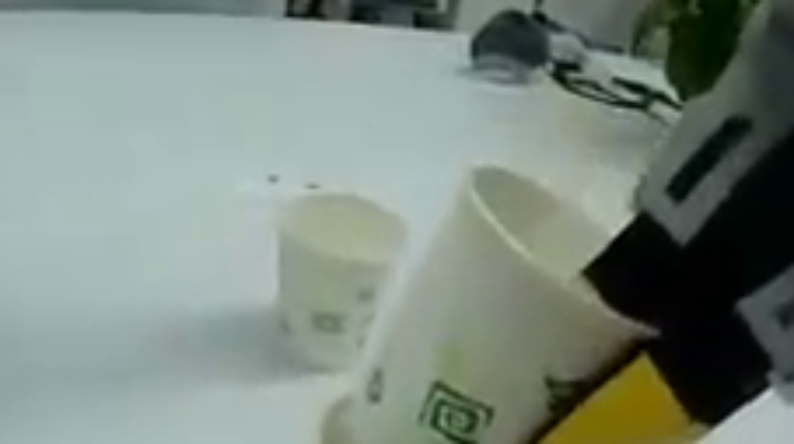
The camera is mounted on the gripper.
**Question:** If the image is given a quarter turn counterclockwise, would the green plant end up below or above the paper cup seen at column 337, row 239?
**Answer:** above

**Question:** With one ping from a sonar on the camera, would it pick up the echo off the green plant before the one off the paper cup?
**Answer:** no

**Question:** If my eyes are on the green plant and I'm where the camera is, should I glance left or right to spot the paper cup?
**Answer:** left

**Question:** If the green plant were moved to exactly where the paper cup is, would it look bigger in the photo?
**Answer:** yes

